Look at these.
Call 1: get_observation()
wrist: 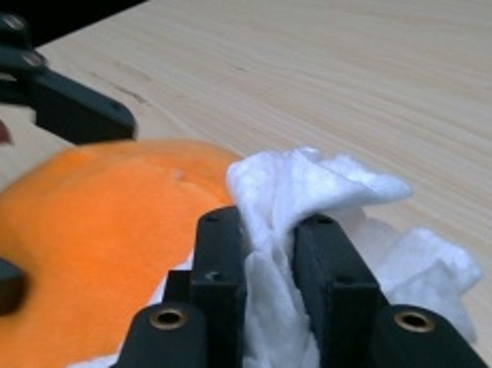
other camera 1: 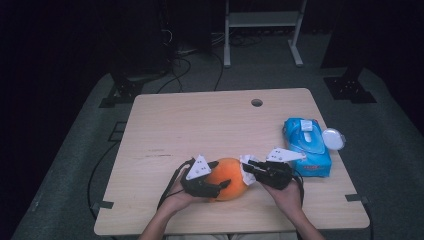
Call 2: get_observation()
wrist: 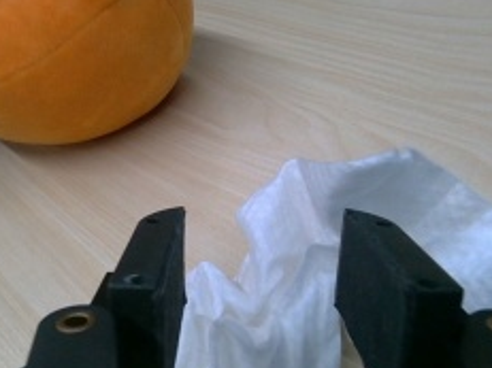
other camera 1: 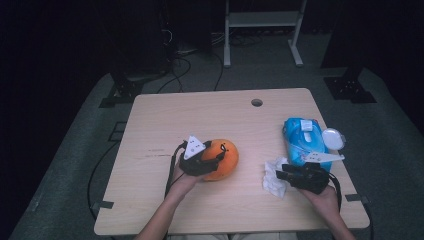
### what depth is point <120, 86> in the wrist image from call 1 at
39.1 cm

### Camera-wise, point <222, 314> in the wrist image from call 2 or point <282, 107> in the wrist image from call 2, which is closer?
point <222, 314> in the wrist image from call 2

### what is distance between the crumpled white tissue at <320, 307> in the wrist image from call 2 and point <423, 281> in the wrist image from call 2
4.8 cm

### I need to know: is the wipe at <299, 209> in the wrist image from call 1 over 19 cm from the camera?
no

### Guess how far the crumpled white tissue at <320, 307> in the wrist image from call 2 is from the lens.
11.5 cm

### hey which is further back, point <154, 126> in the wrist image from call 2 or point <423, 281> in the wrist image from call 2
point <154, 126> in the wrist image from call 2

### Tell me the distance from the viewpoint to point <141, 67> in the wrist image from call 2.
21.3 cm

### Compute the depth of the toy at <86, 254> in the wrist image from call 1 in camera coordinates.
10.5 cm

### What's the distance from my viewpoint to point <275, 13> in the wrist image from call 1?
46.9 cm

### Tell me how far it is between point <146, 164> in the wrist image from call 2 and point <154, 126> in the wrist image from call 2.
2.9 cm

